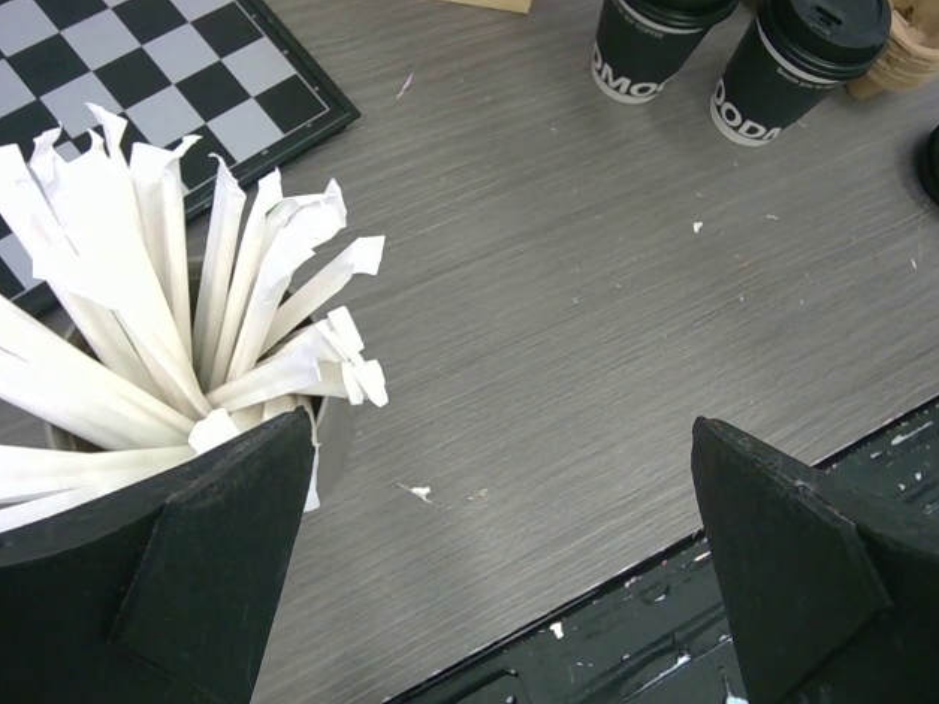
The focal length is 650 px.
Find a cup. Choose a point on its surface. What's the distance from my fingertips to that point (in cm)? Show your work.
Where the fingertips would meet: pixel (500, 427), depth ≈ 14.9 cm
Cup: pixel (817, 35), depth ≈ 39.8 cm
Ahead = object depth - fingertip depth = 39.8 - 14.9 = 24.9 cm
Right of the fingertips ≈ 19.3 cm
Down from the fingertips ≈ -21.3 cm
Total distance = sqrt(ahead^2 + right^2 + down^2) = sqrt(24.9^2 + 19.3^2 + (-21.3)^2) = 38.0 cm
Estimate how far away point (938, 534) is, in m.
0.080
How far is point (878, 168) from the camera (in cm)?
53.2
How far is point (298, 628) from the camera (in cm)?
37.1
